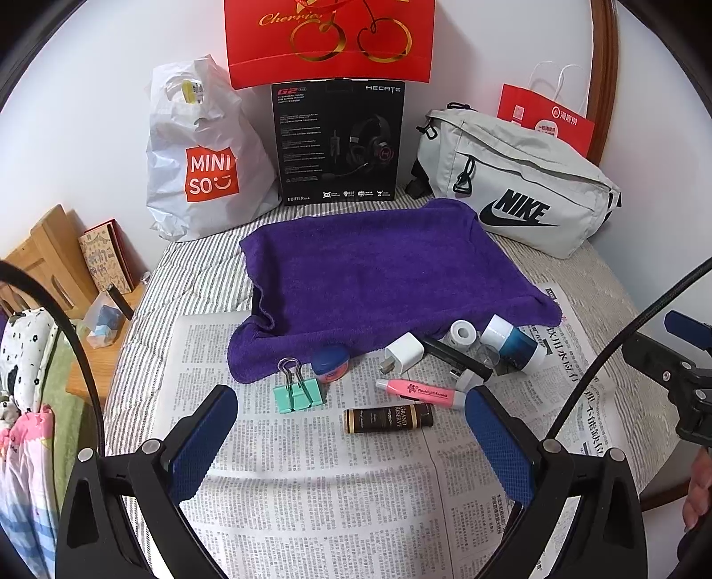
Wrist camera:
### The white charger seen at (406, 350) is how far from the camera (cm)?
25.3 cm

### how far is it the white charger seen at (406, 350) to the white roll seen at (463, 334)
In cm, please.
6.7 cm

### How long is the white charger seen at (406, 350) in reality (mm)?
47 mm

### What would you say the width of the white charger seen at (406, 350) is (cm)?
3.0 cm

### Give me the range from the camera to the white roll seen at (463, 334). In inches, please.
10.5 in

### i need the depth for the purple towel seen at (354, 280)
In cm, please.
34.3 cm

